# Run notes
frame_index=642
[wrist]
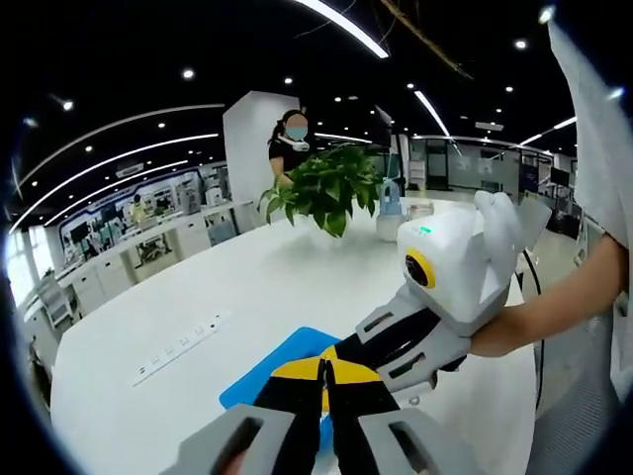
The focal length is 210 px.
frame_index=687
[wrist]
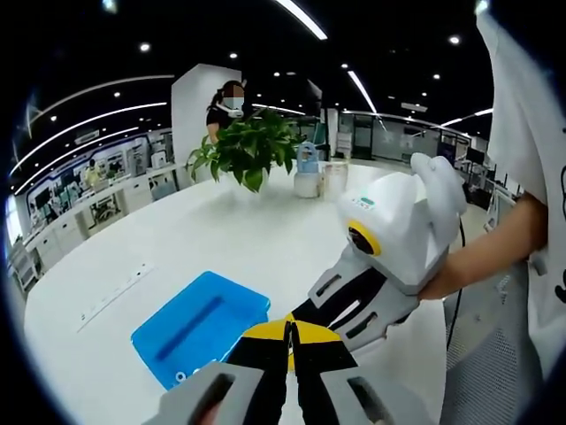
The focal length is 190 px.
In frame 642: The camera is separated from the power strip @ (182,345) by 32.4 cm.
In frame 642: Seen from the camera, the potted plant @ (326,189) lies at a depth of 53.7 cm.
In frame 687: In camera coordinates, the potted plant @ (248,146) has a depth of 48.1 cm.
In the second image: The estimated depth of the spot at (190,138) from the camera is 255.2 cm.
